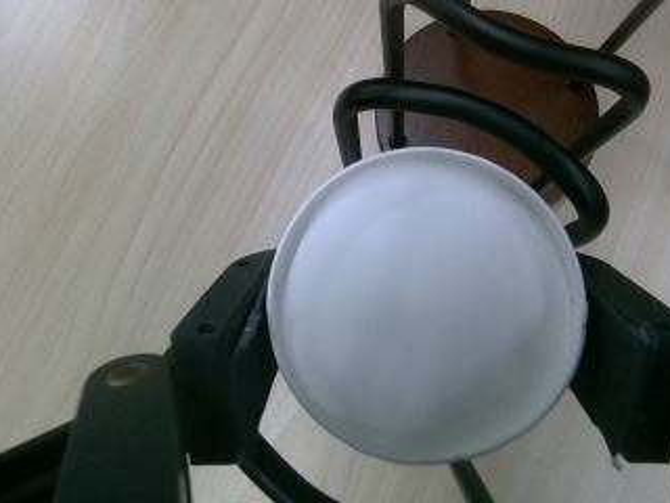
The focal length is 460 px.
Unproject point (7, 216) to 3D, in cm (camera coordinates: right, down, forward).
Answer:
(-16.5, -1.7, 24.2)

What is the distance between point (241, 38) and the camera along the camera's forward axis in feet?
0.794

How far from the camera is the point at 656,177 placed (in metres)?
0.210

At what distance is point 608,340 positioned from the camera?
73 millimetres

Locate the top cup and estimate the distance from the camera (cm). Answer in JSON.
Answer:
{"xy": [428, 304], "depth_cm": 7.8}

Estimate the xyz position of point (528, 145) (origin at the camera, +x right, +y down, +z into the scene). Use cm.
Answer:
(3.9, -2.1, 8.7)

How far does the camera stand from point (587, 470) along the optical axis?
0.197 metres

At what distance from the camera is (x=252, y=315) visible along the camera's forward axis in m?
0.082

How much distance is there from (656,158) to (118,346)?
0.279m

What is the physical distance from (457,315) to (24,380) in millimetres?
234

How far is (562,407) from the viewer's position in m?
0.202

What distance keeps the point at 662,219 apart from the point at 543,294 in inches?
7.18

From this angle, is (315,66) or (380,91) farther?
(315,66)

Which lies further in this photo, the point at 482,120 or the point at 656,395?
the point at 482,120

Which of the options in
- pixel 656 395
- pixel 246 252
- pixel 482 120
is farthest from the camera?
pixel 246 252

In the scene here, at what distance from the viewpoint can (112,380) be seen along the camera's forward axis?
0.066 m

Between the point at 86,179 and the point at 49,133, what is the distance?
0.109ft

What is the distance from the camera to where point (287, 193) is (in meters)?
0.229
